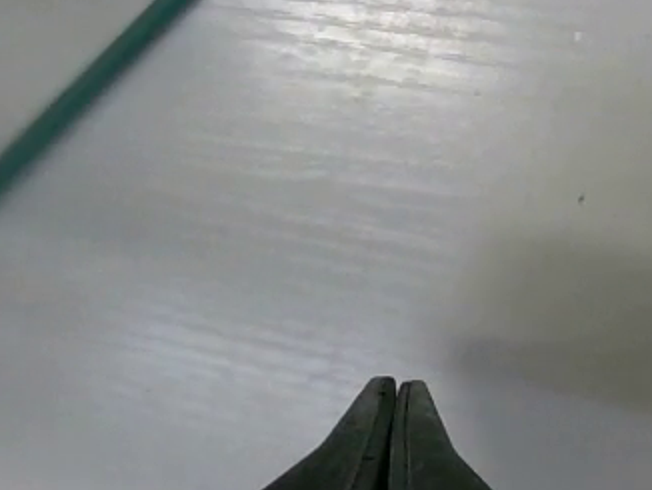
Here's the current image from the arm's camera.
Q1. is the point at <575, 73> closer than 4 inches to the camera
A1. Nope.

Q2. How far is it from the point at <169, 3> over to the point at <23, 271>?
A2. Roughly 3.0 inches.

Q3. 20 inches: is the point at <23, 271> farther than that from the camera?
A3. Nope.

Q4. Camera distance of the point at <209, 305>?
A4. Roughly 7.7 inches.

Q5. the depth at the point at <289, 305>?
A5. Roughly 7.5 inches.

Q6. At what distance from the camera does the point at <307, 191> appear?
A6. Roughly 7.2 inches.

